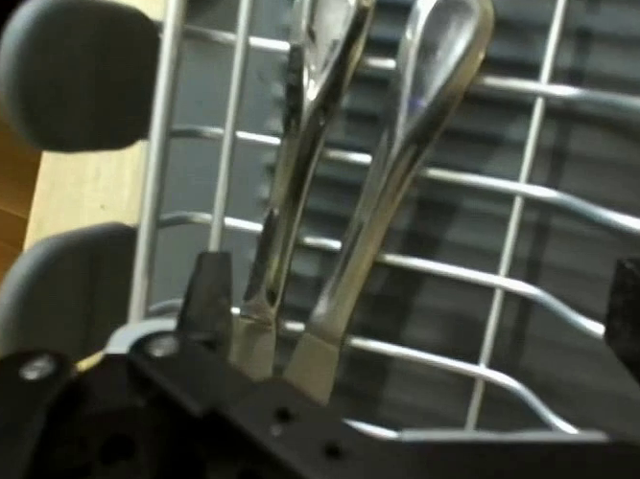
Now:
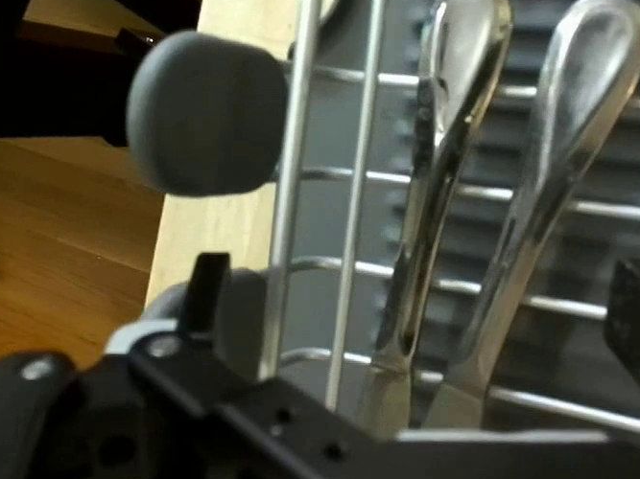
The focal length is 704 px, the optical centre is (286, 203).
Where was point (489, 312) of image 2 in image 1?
[347, 267]
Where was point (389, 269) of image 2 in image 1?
[257, 225]
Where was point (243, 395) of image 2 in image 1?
on the gripper
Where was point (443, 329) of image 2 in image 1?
[306, 281]
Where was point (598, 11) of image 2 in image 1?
out of view
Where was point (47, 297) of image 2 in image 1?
out of view
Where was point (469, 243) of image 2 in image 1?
[332, 203]
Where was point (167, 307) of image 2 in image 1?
[32, 258]
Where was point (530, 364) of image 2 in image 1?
[381, 315]
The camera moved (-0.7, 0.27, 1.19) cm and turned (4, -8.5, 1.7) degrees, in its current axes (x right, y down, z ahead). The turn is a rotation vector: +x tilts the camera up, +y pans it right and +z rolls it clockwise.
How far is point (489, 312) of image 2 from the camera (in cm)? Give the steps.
In image 1: (347, 267)
Lens distortion: small
Corrected for the turn = (347, 267) rotated by (-4, 8.5, -1.7) degrees = (458, 316)
Parallax in x = 458 - 489 = -31 px
Pixels from centre = 458 - 286 = 172 px
Depth = (focal length · move right - pixels from centre · move ahead) / parallax = (704 · (-0.7) - 172 · 1.19) / (-31) = (-492.8 - 204.68) / (-31) = -697.48 / (-31) = 22.5 cm
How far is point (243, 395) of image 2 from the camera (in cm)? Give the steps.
In image 1: it moves with the camera, so can't triangulate
Depth ≈ 9.5 cm
